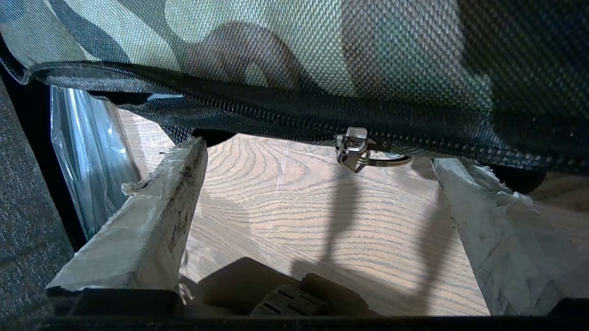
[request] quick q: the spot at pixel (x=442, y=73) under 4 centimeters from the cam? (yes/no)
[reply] no
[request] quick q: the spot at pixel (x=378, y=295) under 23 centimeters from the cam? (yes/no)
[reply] no
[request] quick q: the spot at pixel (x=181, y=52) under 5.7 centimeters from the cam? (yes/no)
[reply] no
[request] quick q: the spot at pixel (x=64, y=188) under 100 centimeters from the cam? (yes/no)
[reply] yes
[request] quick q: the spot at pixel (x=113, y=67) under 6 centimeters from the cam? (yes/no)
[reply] no
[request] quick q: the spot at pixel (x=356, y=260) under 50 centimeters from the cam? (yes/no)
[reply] yes
